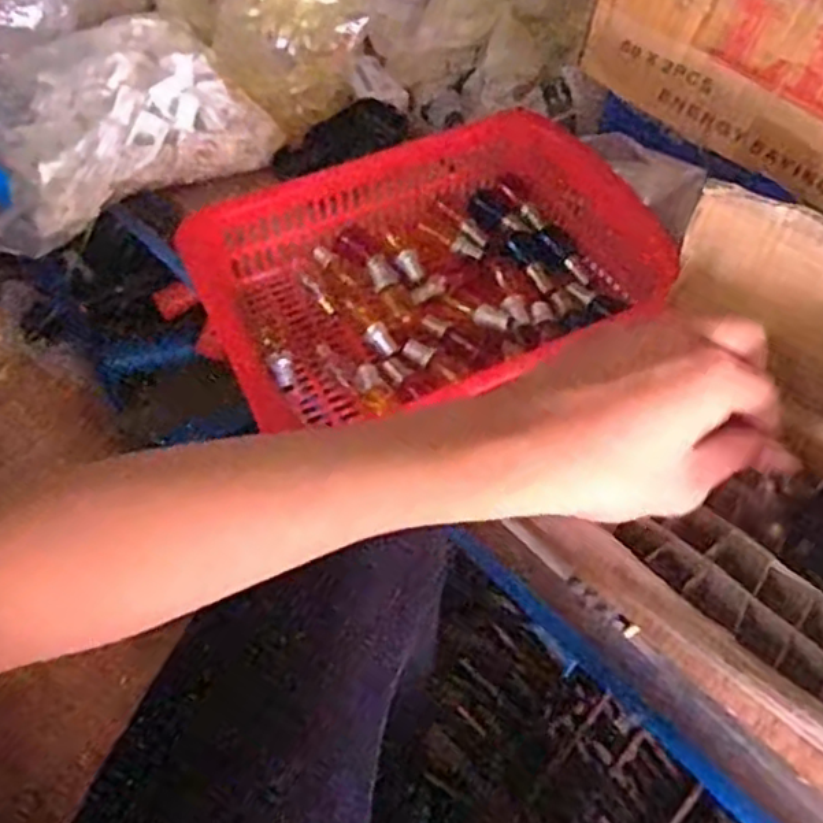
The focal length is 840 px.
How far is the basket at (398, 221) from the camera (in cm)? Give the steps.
Edges: (205, 338), (639, 201)
Physical span ≈ 30.2 cm
Span in the image = √((639 − 205)² + (338 − 201)²) = 455 px
Distance = focal length × physical span / span in the image = 840 × 30.2 / 455 = 55.8 cm
